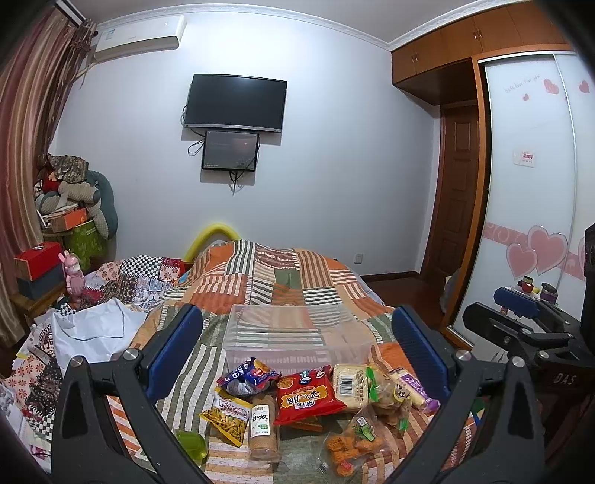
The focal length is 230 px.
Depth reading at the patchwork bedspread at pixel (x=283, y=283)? Roughly 0.83 m from the viewpoint.
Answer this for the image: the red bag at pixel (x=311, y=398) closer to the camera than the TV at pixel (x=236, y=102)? Yep.
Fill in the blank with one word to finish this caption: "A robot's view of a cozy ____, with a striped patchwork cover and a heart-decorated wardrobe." Bedroom
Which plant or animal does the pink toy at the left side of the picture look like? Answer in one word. Rabbit
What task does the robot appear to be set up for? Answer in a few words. Packing snacks into a container
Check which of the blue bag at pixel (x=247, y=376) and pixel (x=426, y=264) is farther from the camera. Farther: pixel (x=426, y=264)
